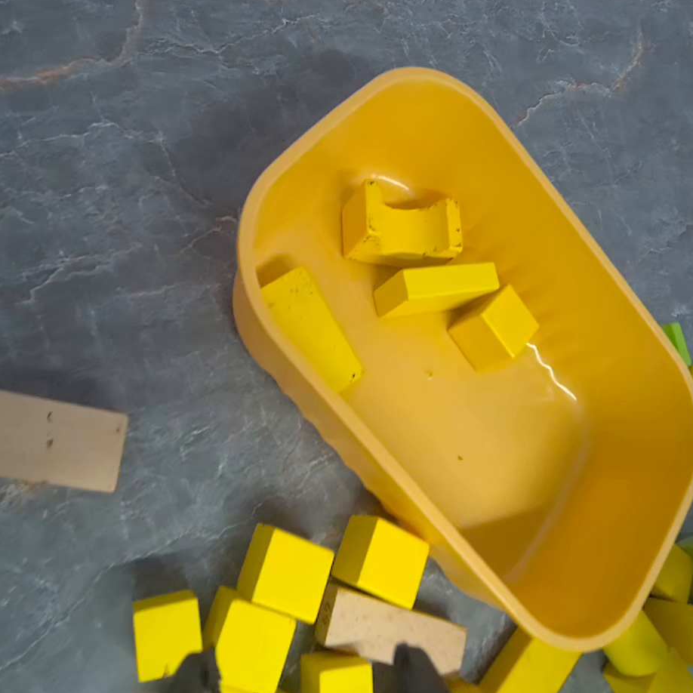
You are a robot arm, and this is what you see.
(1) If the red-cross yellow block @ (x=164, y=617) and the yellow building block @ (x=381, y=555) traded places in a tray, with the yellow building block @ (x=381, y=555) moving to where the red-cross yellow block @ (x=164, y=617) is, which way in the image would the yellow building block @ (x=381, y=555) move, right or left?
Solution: left
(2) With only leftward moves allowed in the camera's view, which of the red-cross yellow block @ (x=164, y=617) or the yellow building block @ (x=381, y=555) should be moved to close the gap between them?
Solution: the yellow building block
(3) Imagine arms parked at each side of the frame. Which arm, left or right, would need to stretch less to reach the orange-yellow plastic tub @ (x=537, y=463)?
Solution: right
